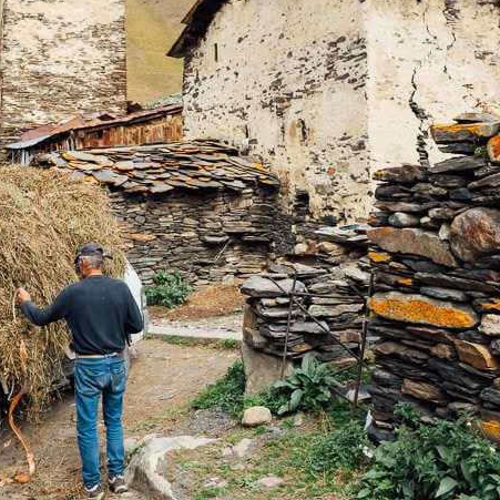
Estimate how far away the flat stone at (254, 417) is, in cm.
506.6
